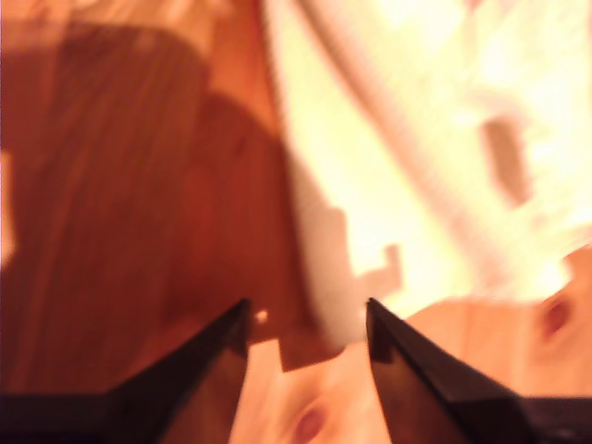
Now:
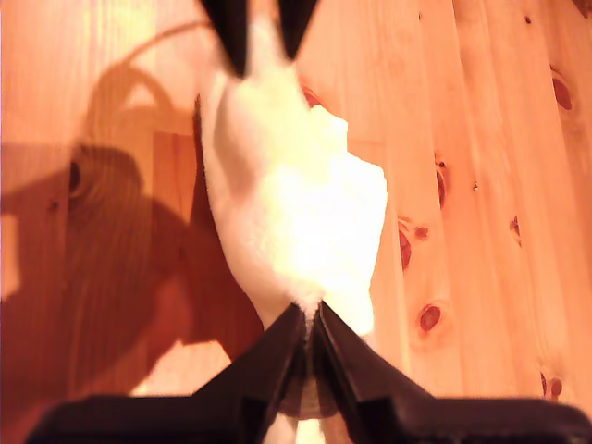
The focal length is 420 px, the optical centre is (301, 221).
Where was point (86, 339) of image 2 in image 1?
[65, 262]
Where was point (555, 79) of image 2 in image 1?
out of view
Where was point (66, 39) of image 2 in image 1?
out of view
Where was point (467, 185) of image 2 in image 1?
out of view
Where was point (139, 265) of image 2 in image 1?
[169, 155]
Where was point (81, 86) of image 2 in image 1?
out of view
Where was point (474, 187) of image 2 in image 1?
out of view
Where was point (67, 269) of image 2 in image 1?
[48, 136]
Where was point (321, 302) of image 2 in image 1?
moved
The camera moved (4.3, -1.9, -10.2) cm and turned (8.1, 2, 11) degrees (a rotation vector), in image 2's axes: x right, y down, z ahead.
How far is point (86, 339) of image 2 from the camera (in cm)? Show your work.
In image 1: (65, 262)
Lens distortion: small
With the camera's turn undone = (65, 262) rotated by (-8.1, -2, -11) degrees = (56, 373)
Disparity in y = 373 - 339 = 34 px
Pixels from centre = 373 - 221 = 152 px
Depth = (focal length × move down - pixels from centre × move ahead) / disparity = (420 × (-1.9) - 152 × (-10.2)) / 34 = (-798 - (-1550.4)) / 34 = 752.4 / 34 = 22.1 cm
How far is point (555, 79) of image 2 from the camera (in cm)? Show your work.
In image 1: out of view, so can't triangulate
Depth ≈ 47.9 cm
